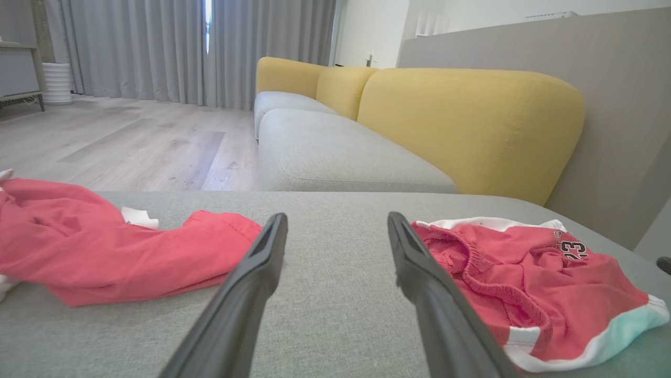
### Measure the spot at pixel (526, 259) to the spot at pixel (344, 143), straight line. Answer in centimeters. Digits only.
62.8

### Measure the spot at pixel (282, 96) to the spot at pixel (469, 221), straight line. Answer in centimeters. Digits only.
199.3

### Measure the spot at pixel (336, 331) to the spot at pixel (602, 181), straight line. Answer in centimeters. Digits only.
93.5

